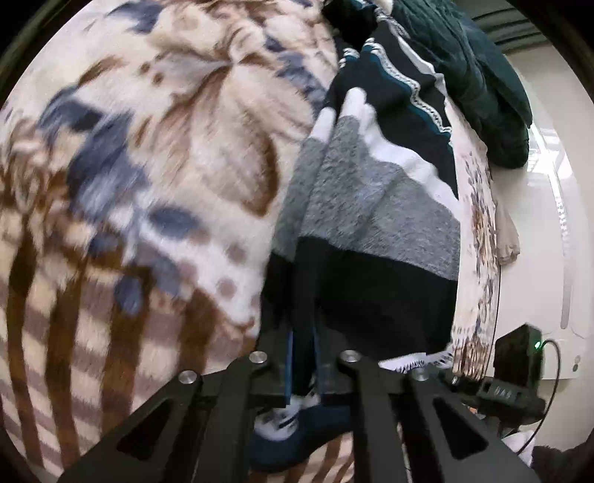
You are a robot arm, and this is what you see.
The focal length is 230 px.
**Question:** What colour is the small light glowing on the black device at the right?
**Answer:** The small light is green.

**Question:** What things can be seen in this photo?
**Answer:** There is a striped garment on a floral and checked blanket, a dark teal piece of fabric, a white surface beside the bed, and a black gripper with a cable.

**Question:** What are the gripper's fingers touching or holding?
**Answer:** The gripper's fingers are at the near end of a striped piece of clothing and appear to be touching it.

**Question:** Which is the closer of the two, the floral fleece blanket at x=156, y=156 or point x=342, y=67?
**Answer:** The floral fleece blanket at x=156, y=156.

